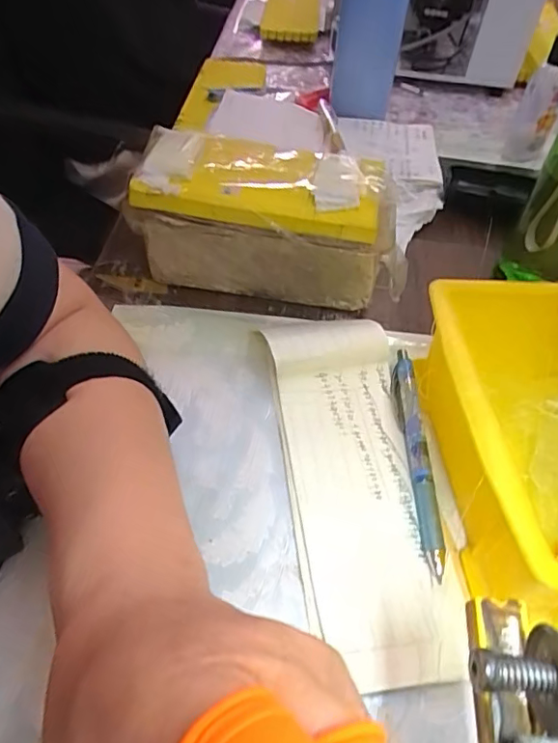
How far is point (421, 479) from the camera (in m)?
0.31
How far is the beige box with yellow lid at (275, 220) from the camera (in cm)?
38.0
